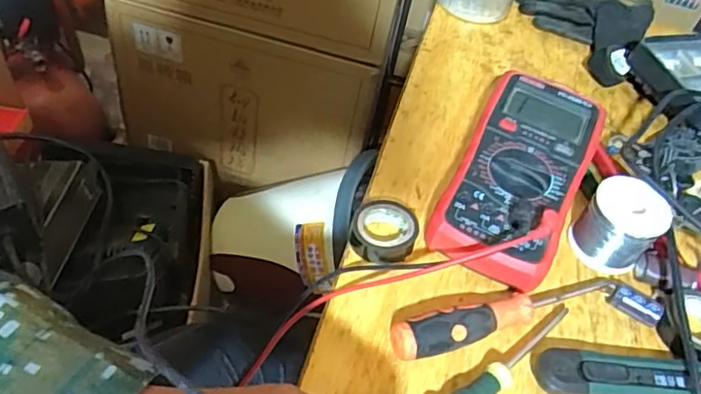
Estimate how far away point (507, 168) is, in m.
0.433
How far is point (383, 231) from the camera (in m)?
0.425
